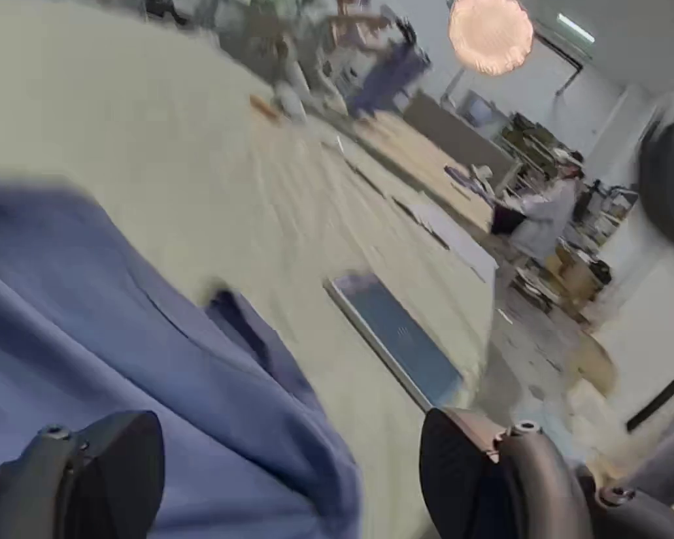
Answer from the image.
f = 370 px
**How far is it from the surface at (414, 536) over to the surface at (372, 271), in centimeters?**
~27.1 cm

**How far is it from the surface at (105, 287) over to the surface at (287, 480), in centimeters?**
~15.6 cm

**How far is it from the surface at (128, 335) over to the surface at (174, 230), in centimeters?**
~11.7 cm

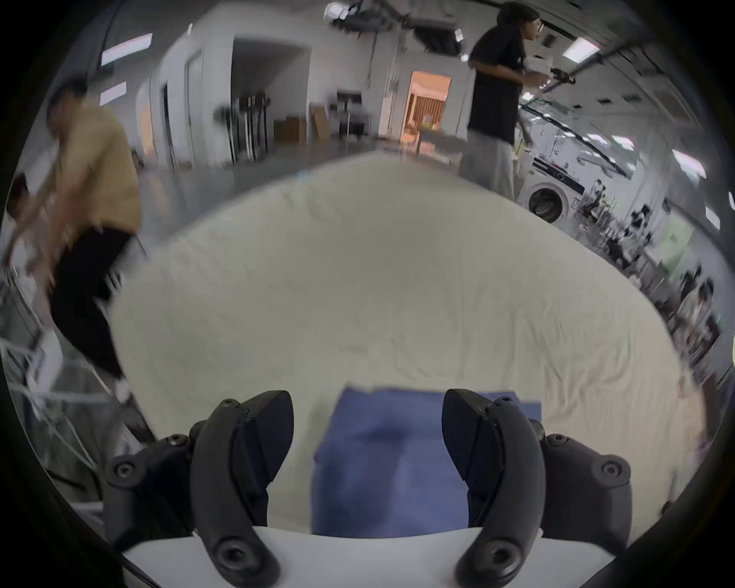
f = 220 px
**How far is it from the surface at (274, 137) over to the surface at (525, 189), in centimeters?**
~542.9 cm

**How far is it from the surface at (434, 226) over to the surface at (381, 248), in centimeters?**
~16.9 cm

**How far is it from the surface at (195, 229) over to the surface at (191, 264), in centimeters?**
~12.1 cm

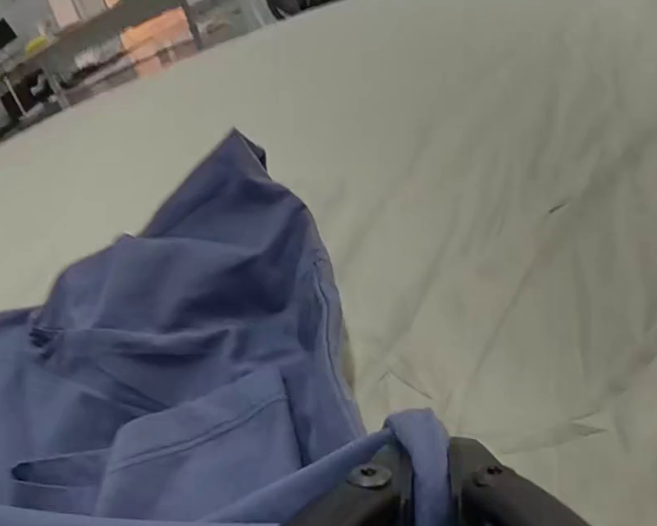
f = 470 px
**How far is it from the surface at (503, 412) over to the surface at (85, 166), in centimeters?**
~58.1 cm

**How far is it from the surface at (522, 473) over to the surface at (352, 263), in centimeters?**
~14.4 cm

**How far is it from the surface at (307, 54) over to the surface at (74, 108), in centimeters?**
~65.1 cm

